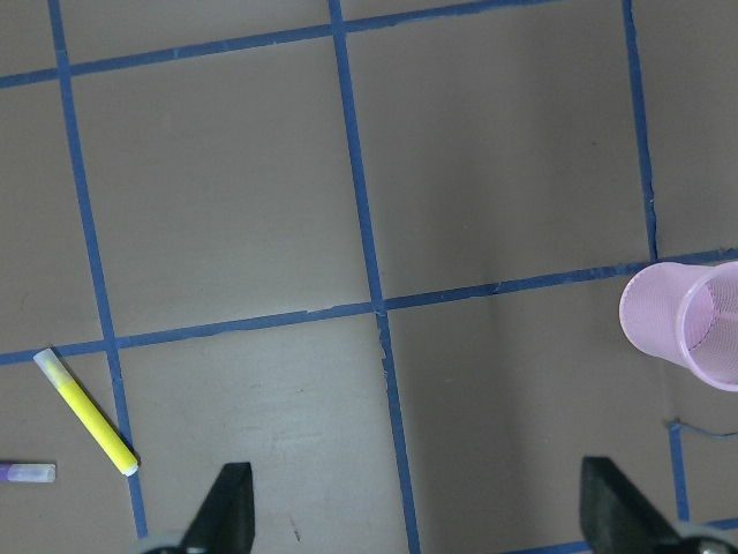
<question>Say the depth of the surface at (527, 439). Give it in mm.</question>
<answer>471 mm</answer>
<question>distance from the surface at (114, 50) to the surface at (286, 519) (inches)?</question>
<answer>17.2 in</answer>
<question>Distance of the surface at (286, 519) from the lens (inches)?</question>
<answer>18.9 in</answer>
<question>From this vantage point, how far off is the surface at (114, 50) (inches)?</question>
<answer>18.1 in</answer>
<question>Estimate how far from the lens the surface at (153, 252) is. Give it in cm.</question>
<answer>46.8 cm</answer>
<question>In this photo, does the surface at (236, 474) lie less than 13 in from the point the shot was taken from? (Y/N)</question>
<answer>Y</answer>
